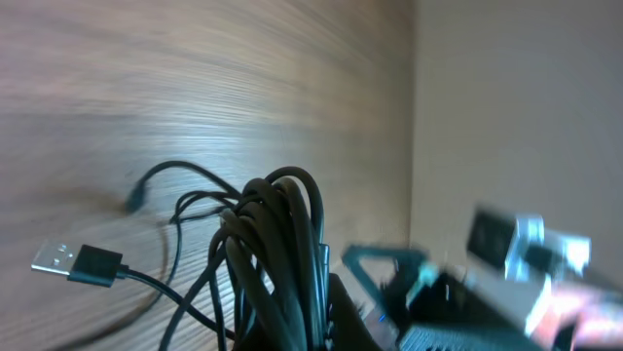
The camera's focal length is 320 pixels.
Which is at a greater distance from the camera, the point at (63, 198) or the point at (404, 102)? the point at (404, 102)
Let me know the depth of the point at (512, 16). 77.0 centimeters
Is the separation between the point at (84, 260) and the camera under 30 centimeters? yes
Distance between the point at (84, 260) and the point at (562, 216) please 92.0 centimeters
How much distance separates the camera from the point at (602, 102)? 69.1 centimeters
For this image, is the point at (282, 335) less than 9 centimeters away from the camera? yes
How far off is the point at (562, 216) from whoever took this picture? 74.4 centimeters
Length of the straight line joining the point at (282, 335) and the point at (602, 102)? 92.1 centimeters
